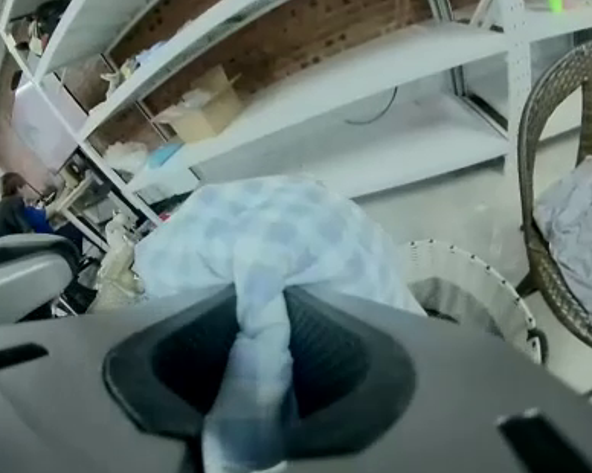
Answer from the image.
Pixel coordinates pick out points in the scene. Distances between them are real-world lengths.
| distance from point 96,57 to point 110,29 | 0.4 meters |
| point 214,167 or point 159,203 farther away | point 159,203 |
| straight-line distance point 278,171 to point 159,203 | 1.5 meters |
